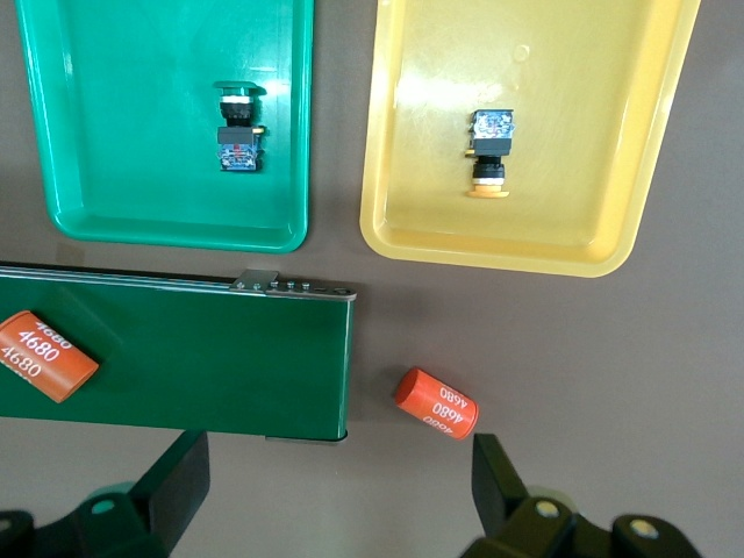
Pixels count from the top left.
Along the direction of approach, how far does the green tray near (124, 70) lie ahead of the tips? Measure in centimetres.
About 28.3 cm along the axis.
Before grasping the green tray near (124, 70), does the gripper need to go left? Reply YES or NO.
YES
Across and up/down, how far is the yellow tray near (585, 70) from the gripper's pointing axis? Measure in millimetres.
You'd move 206 mm to the right and 223 mm up.
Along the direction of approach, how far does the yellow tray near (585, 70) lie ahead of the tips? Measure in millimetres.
About 271 mm along the axis.
